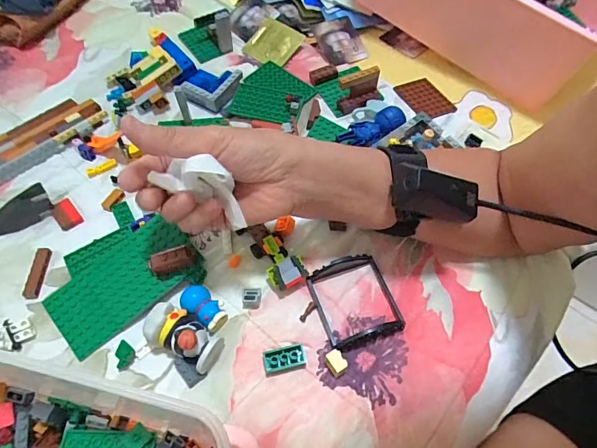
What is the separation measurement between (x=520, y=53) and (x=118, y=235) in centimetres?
47.9

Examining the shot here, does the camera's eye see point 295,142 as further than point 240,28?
No

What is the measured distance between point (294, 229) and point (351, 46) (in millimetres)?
284

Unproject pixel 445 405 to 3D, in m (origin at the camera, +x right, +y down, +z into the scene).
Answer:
(0.113, 0.139, 0.320)

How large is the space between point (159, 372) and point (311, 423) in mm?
128

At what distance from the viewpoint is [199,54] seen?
21.38 inches

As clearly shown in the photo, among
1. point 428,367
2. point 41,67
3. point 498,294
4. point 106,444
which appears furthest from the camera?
point 41,67

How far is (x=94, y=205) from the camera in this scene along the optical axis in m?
0.43

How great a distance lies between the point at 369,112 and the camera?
466 millimetres

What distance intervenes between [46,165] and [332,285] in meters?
0.33

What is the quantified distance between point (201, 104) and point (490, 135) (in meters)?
0.33

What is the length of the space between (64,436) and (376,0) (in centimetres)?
56.2

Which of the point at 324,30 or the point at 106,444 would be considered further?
the point at 324,30

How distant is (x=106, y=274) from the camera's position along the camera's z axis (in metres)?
0.36

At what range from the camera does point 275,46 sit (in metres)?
0.53

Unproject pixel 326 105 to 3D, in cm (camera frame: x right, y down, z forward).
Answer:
(3.3, -13.7, 48.4)

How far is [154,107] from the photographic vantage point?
485 millimetres

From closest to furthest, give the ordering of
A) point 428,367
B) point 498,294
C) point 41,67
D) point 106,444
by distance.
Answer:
point 106,444 < point 428,367 < point 498,294 < point 41,67

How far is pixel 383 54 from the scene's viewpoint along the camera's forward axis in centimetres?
53.5

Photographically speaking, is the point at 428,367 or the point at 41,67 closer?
the point at 428,367

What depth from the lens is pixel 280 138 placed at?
0.967ft

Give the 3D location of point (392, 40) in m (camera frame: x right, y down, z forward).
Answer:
(0.127, -0.246, 0.560)

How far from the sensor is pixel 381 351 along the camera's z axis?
0.34 meters
